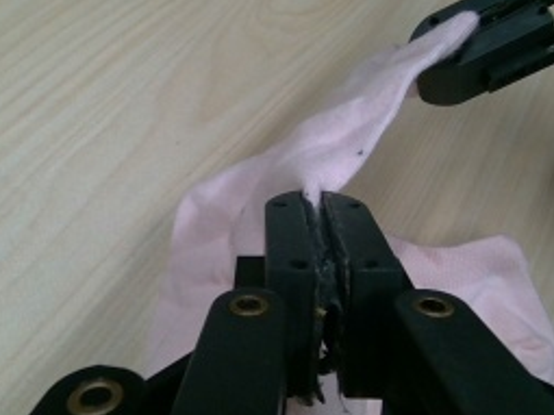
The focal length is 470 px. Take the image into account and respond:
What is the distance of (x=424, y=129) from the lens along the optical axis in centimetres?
25.0

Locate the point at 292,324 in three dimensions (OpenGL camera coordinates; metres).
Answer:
(0.002, -0.019, -0.077)

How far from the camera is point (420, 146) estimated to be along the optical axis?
0.798 ft

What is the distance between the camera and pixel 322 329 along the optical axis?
0.264ft

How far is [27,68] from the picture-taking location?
0.675ft

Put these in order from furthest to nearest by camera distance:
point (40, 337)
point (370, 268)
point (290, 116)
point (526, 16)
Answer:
1. point (290, 116)
2. point (40, 337)
3. point (526, 16)
4. point (370, 268)

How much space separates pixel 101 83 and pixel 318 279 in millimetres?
172

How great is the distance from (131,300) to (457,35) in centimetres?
14.1

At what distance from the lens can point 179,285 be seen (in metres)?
0.179

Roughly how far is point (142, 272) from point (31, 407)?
57 mm

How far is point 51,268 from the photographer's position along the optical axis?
0.171 metres

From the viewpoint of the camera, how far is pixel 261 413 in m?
0.051

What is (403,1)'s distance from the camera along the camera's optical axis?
0.295 meters

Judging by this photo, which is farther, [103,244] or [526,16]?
[103,244]

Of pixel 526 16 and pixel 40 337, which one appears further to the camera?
pixel 40 337

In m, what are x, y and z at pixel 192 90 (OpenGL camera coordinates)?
(-0.040, 0.055, -0.222)

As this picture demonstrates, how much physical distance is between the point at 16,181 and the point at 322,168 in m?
0.137

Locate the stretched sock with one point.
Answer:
(333,144)
